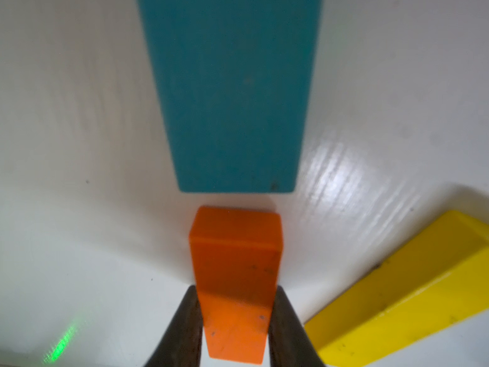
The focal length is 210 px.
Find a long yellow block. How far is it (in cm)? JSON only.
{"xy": [464, 265], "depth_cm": 6.0}
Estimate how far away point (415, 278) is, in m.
0.070
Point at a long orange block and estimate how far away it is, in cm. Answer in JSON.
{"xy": [235, 237], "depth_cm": 6.4}
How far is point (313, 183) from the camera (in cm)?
6.5
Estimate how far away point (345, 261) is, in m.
0.084
